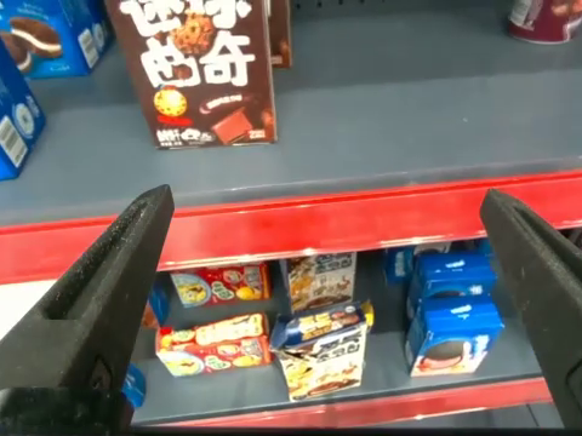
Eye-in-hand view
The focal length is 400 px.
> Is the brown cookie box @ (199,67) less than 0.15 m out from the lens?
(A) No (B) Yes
(A) No
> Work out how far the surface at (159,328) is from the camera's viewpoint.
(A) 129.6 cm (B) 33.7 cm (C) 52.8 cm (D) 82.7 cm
(C) 52.8 cm
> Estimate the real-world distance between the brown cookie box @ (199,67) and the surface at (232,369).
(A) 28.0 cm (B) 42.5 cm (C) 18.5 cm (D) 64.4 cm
(B) 42.5 cm
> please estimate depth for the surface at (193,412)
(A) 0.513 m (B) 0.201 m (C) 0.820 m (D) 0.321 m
(A) 0.513 m
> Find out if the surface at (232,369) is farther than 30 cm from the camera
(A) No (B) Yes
(B) Yes
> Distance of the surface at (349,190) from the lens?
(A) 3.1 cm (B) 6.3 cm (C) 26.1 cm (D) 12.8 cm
(C) 26.1 cm
